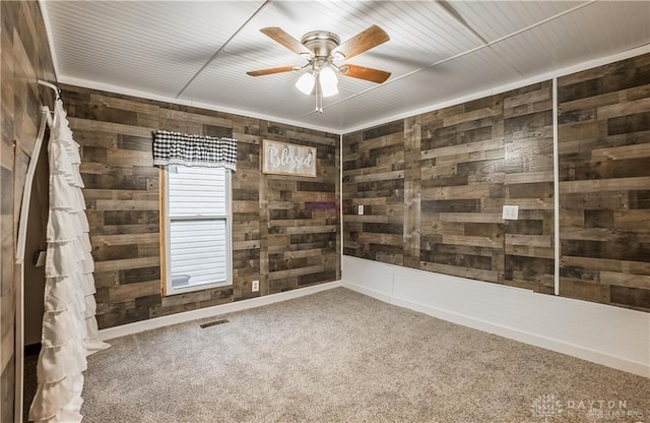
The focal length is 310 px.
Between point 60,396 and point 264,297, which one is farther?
point 264,297

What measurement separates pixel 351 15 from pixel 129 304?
3366 mm

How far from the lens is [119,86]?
123 inches

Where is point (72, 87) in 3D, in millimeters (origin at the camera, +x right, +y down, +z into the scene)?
(-2386, -1167, 2930)

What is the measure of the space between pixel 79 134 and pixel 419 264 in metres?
3.91

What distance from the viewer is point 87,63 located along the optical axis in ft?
8.60

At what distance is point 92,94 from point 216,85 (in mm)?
1179

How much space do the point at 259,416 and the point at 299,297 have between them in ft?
8.10

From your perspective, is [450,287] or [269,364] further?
[450,287]

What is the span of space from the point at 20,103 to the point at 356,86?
8.54ft

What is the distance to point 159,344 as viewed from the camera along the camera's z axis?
2965 mm

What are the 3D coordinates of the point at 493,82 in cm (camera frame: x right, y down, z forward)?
(167, -128, 308)

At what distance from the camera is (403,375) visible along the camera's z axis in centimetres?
241

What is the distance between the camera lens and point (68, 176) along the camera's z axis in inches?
80.0

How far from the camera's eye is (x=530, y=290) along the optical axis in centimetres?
297

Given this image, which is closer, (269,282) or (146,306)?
(146,306)

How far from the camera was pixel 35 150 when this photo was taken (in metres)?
1.70

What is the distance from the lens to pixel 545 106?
2844 mm

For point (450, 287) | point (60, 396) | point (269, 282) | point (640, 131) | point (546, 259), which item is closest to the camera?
point (60, 396)

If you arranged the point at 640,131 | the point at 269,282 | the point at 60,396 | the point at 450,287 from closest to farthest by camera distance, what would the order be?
the point at 60,396
the point at 640,131
the point at 450,287
the point at 269,282

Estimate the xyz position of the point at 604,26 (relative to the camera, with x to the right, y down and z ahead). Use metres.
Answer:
(1.91, -1.26, 2.12)

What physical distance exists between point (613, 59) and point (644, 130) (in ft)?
2.06

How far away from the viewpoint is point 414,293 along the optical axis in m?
3.93
